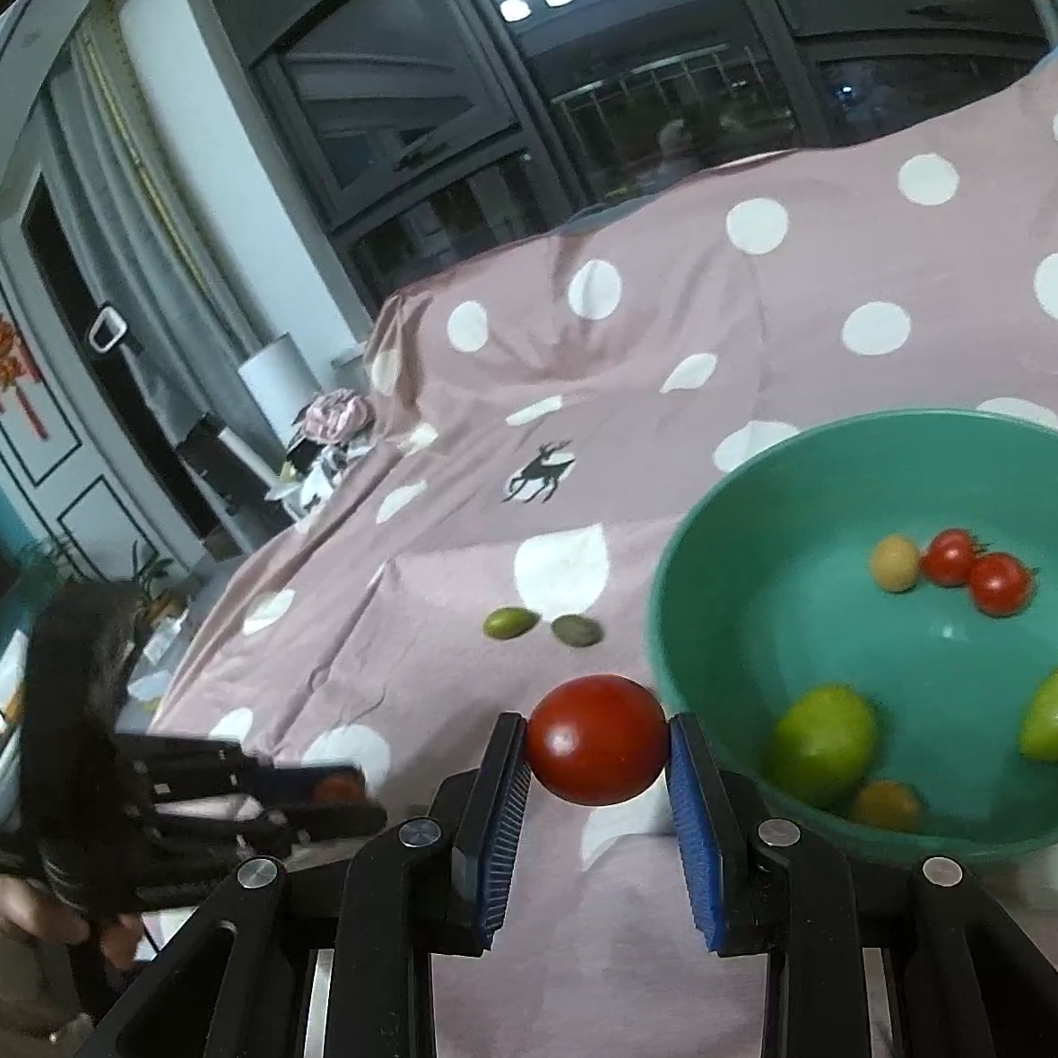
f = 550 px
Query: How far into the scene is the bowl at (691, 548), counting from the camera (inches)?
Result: 8.8
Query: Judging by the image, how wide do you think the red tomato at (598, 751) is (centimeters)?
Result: 3.0
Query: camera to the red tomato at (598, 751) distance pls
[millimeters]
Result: 107
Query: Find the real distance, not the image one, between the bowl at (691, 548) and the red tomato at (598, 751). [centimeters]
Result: 13.1
